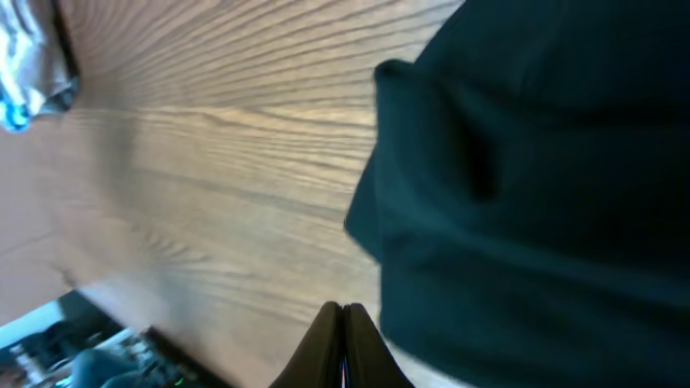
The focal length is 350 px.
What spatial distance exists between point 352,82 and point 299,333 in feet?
0.789

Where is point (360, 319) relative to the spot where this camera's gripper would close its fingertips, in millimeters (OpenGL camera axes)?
(4, 6, 15)

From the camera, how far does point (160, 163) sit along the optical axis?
391mm

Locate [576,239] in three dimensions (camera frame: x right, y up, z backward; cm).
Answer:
(10.9, -2.2, -16.2)

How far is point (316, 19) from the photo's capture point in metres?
0.218

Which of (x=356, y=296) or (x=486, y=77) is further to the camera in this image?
(x=356, y=296)

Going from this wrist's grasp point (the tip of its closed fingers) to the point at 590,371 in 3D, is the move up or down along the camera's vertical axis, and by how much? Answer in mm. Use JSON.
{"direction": "down", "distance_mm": 52}

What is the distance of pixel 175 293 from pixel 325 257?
307 millimetres

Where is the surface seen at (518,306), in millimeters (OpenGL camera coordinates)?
(92, -60, -181)

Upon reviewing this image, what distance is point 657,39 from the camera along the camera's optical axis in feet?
0.430

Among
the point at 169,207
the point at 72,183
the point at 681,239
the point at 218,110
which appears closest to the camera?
the point at 681,239

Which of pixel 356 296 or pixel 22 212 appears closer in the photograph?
pixel 356 296

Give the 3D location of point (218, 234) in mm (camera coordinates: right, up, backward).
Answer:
(-129, -44, -365)

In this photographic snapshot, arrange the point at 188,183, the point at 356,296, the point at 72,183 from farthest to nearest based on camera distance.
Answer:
the point at 72,183, the point at 188,183, the point at 356,296

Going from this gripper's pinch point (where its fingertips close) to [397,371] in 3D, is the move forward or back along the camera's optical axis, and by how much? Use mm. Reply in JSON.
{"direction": "back", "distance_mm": 36}

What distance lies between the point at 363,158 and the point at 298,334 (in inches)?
7.86

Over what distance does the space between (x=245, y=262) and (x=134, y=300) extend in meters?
0.374

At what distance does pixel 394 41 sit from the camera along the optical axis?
0.193 metres

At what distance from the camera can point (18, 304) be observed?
2.639 feet

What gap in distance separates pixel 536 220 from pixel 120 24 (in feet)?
1.355

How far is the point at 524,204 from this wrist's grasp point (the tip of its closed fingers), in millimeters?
118

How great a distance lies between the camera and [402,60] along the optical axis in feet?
0.635

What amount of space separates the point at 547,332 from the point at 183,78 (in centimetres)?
33.5

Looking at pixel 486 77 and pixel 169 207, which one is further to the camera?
pixel 169 207

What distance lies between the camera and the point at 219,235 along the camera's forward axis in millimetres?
364

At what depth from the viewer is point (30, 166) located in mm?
725

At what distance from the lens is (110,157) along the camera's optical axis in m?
0.470
